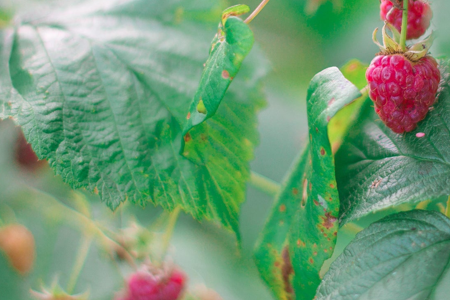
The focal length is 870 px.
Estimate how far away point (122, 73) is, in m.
0.269
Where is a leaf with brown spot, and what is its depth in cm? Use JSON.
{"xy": [307, 203], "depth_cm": 23.3}
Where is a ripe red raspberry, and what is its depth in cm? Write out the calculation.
Pixel: (403, 89)
Edges: (401, 53), (404, 130)
Span in pixels = √((404 - 401)² + (130 - 53)²) = 77 px
Actual span ≈ 1.9 cm
Depth = focal length × actual span / span in pixels = 870 × 1.9 / 77 = 21.5 cm
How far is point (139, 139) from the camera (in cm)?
25.4
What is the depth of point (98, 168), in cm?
24.6
